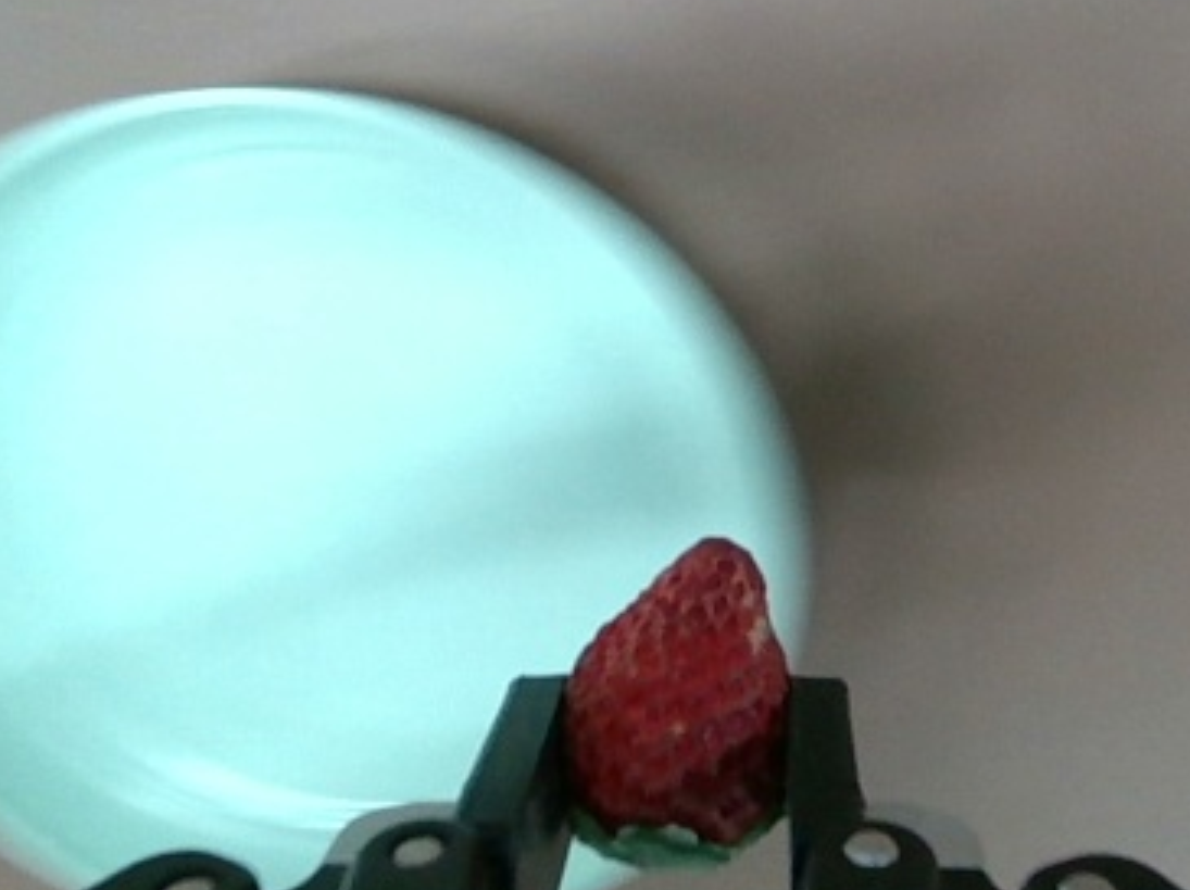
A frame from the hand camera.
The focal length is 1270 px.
- How broad is the red strawberry seen at column 673, row 709? Answer in a sentence.
- The true width of the red strawberry seen at column 673, row 709 is 2.6 centimetres.
